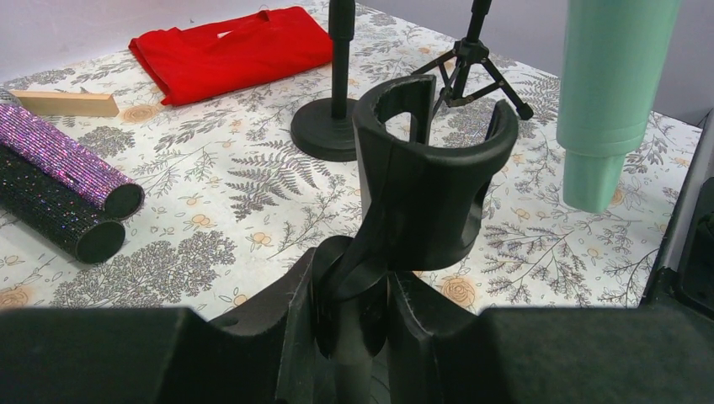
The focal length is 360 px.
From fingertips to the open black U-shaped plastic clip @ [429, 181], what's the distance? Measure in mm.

About 70 mm straight-line.

